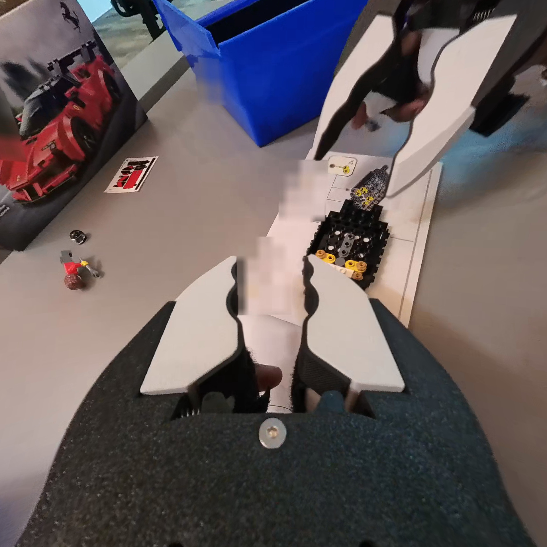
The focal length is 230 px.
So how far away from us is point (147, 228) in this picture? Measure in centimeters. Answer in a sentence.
Point (147, 228) appears at a camera distance of 25.3 cm.
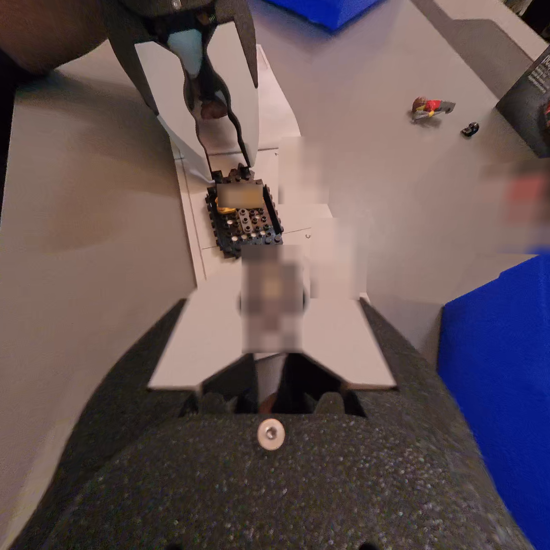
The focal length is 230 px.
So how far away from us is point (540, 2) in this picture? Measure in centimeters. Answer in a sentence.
Point (540, 2) appears at a camera distance of 123.8 cm.
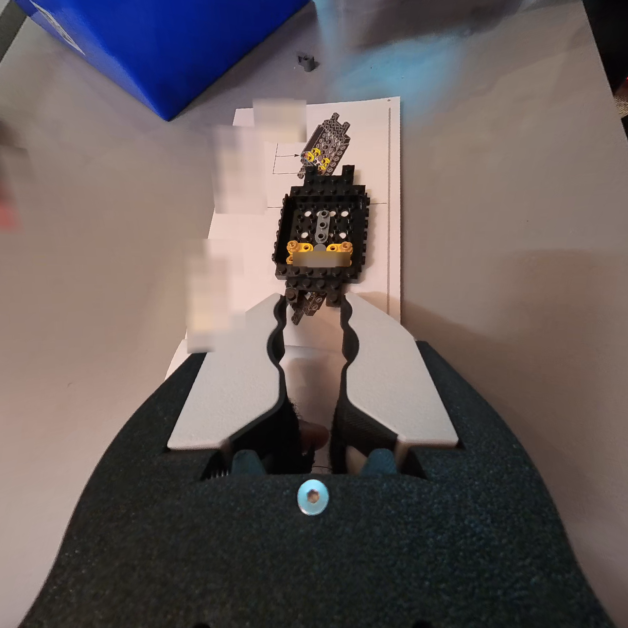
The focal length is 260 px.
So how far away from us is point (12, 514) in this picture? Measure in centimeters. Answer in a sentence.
Point (12, 514) appears at a camera distance of 14.7 cm.
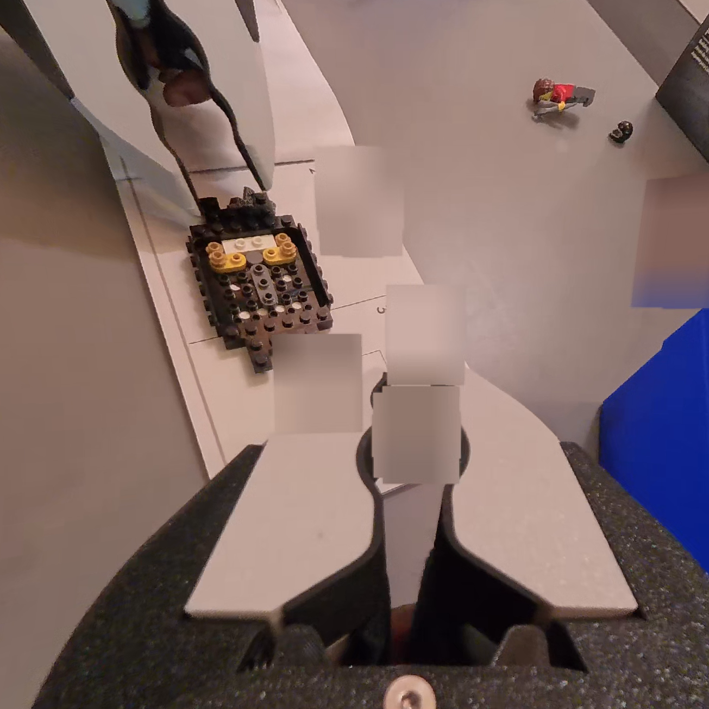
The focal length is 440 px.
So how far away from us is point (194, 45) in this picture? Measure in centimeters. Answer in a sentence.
Point (194, 45) appears at a camera distance of 20.9 cm.
